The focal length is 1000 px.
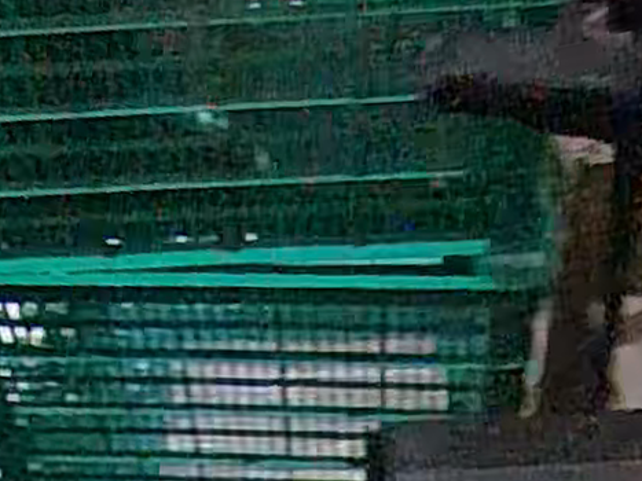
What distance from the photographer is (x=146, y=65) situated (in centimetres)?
78.2

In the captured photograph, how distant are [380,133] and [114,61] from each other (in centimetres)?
23.1

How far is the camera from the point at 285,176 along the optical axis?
0.879 meters

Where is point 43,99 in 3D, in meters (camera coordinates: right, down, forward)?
(-0.227, -0.115, 0.794)

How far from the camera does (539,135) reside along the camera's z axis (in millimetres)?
850

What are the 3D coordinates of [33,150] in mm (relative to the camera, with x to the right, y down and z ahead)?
(-243, -76, 826)

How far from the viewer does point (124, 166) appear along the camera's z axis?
0.852 m

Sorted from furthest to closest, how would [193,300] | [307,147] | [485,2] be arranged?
[193,300]
[307,147]
[485,2]

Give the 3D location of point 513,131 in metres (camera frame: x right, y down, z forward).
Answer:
(0.160, -0.092, 0.842)

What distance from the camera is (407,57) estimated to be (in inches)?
31.16

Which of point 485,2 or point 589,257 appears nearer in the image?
point 485,2

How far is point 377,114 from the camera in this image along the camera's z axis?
831mm

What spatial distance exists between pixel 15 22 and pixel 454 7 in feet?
1.113

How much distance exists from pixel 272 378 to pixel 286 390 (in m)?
0.025

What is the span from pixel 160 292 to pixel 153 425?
0.203 metres

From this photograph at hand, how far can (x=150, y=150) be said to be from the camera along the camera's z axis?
84.4 cm

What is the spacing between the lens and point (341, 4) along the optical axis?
0.763m

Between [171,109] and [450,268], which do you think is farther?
[450,268]

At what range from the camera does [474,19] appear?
2.517 ft

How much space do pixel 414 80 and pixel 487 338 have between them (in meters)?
0.286

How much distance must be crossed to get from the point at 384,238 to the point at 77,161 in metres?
0.282

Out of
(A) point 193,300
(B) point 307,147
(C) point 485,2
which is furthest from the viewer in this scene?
(A) point 193,300

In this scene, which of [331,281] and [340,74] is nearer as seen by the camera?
[340,74]
